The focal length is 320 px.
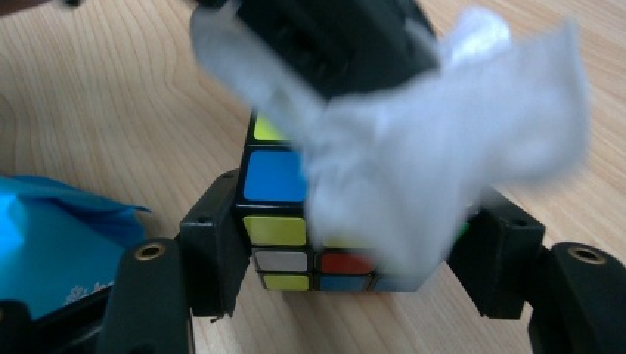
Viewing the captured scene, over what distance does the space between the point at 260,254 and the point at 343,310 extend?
0.06 metres

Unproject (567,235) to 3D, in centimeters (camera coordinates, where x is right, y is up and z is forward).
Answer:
(11.7, -2.7, 14.6)

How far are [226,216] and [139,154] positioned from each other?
0.12m

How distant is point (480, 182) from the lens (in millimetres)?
60

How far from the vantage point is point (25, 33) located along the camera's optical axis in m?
0.22

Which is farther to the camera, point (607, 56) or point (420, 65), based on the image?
point (607, 56)

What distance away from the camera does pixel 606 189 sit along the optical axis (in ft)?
0.53

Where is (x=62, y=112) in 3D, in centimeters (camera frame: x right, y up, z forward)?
(-13.9, 3.6, 17.7)

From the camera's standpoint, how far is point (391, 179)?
65 mm

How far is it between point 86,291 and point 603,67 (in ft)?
1.03

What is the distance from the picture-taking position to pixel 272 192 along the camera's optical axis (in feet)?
0.22

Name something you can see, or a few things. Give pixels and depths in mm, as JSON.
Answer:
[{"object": "puzzle cube", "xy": [296, 221], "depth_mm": 67}]

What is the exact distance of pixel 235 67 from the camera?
79mm

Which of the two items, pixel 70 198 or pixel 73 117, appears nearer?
pixel 70 198

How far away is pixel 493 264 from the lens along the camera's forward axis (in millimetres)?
62

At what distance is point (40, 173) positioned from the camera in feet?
0.51

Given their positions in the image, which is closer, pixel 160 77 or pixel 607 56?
pixel 160 77

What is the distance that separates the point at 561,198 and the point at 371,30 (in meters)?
0.15
